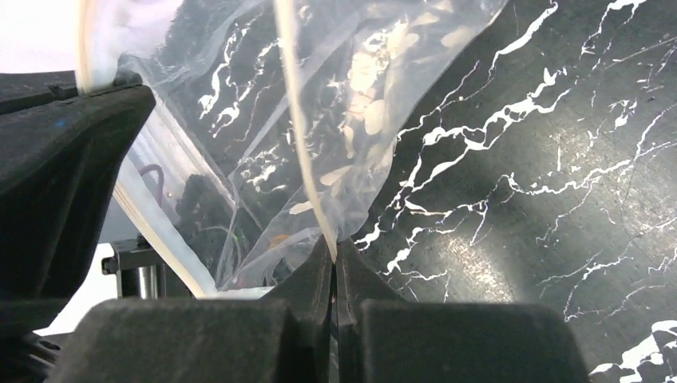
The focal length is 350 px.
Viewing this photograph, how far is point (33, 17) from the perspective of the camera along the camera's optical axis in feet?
1.28

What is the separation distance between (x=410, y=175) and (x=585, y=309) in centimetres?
16.9

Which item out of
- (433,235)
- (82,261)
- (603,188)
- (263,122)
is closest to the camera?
(82,261)

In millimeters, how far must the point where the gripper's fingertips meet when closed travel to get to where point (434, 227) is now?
180

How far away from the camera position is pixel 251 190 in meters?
0.40

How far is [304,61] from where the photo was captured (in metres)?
0.36

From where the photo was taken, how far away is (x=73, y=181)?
0.10 meters

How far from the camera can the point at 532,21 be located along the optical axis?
262 mm

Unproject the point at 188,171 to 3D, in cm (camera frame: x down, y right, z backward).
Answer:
(-3.1, -19.3, -44.2)

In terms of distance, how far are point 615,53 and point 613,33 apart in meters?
0.01

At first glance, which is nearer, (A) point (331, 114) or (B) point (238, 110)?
(A) point (331, 114)

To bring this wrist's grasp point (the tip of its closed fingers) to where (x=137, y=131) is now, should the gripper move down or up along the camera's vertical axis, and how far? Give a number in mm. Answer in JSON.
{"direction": "up", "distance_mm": 43}

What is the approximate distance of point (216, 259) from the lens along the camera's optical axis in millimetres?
391

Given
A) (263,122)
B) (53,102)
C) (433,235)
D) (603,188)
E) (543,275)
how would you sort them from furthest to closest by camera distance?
1. (263,122)
2. (433,235)
3. (543,275)
4. (603,188)
5. (53,102)

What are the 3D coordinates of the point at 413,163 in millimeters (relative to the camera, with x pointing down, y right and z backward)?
(-29, 67, -312)

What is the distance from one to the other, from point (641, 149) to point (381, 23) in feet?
0.74

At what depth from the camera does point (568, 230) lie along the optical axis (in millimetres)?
261

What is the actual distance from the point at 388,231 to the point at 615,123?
192 mm

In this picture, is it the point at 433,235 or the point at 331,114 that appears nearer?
the point at 433,235

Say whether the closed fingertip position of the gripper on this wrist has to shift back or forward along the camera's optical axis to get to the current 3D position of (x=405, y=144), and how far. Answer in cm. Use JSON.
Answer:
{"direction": "forward", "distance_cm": 16.5}

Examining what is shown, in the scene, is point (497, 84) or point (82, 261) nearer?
point (82, 261)

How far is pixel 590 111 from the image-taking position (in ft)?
0.82

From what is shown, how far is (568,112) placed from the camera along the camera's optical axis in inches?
10.05

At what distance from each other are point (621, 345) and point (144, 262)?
0.38m

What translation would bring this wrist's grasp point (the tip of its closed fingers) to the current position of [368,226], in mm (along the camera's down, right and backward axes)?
(11, 30, -188)

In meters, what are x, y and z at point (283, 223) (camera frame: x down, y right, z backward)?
(0.031, -0.062, -0.388)

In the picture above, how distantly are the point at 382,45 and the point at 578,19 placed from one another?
0.496ft
